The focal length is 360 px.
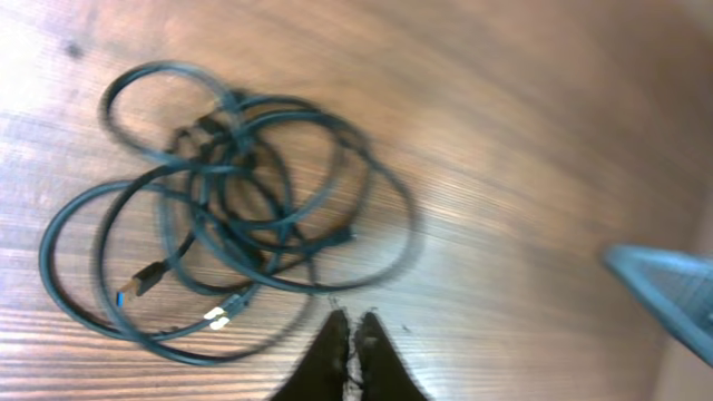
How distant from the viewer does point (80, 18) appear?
218 millimetres

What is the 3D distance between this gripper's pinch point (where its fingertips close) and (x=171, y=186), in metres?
0.210

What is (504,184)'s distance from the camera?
40.7 cm

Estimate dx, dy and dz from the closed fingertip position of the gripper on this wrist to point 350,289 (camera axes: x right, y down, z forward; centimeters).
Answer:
(-0.5, 4.7, 23.9)

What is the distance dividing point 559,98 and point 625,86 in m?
0.139

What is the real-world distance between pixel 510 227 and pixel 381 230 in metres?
0.177

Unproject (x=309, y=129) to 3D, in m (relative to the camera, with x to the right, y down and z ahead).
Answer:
(-0.039, -0.058, 0.294)

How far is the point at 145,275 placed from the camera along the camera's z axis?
252 millimetres

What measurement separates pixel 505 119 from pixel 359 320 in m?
0.263

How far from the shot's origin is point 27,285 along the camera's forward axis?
225mm

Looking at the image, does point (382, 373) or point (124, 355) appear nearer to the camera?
point (382, 373)

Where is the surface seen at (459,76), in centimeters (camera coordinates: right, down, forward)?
(10.1, -12.4, 35.6)

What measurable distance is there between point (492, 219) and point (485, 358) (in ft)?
0.563

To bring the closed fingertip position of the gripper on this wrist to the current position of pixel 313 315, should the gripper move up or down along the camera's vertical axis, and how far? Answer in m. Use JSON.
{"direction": "down", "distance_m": 0.068}

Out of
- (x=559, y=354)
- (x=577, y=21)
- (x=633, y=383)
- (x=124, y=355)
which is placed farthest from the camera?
(x=633, y=383)

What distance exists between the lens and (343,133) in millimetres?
309

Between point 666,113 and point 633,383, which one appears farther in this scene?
point 633,383

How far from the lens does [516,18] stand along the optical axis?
14.92 inches

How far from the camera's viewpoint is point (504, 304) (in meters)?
0.437

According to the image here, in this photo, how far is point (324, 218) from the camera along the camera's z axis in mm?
312

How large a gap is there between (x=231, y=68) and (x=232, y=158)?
65mm

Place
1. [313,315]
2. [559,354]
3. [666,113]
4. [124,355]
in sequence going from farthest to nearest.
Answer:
[666,113] → [559,354] → [313,315] → [124,355]

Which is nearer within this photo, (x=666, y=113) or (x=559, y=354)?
(x=559, y=354)

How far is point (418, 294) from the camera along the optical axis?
0.373 meters

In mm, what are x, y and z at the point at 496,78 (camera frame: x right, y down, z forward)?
(146, -130, 379)

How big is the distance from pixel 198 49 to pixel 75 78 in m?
0.076

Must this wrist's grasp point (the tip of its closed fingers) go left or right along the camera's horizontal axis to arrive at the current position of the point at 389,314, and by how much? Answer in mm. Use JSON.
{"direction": "right", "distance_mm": 33}
